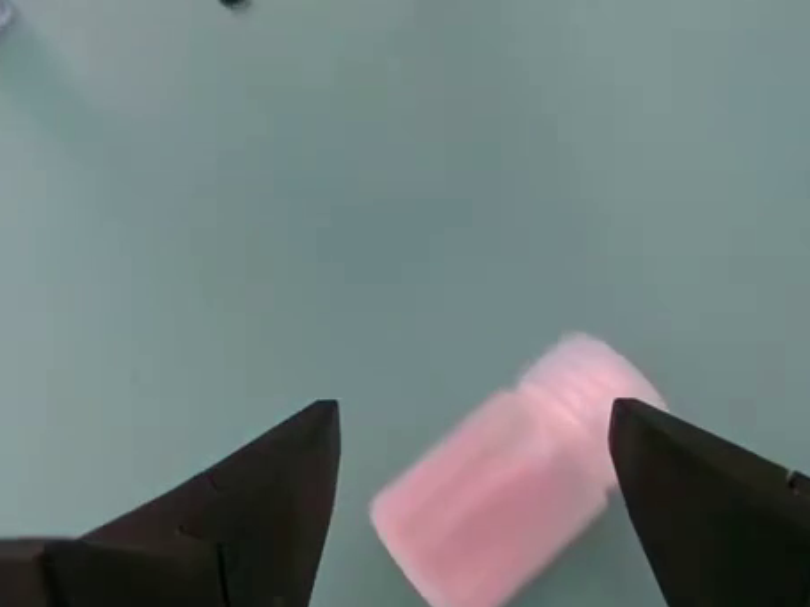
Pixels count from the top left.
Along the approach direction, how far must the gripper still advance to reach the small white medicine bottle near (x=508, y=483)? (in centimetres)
around 0.7 centimetres
